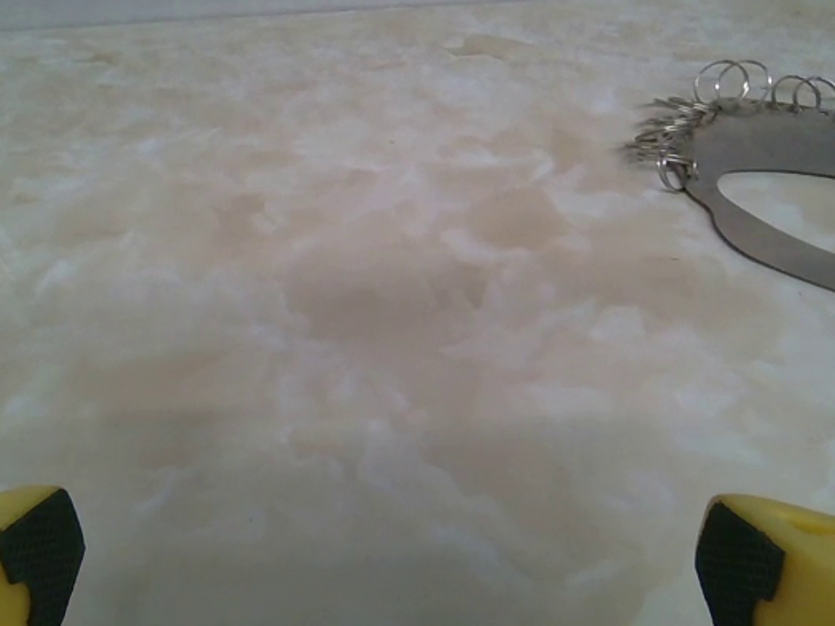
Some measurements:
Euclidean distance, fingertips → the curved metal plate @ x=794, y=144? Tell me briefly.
The curved metal plate @ x=794, y=144 is located 27.5 cm from the end effector's fingertips.
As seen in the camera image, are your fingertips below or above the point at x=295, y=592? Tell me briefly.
The fingertips appear above the point at x=295, y=592 in the camera image.
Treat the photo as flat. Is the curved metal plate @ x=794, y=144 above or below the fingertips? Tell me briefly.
In the photo, the curved metal plate @ x=794, y=144 is above the fingertips.
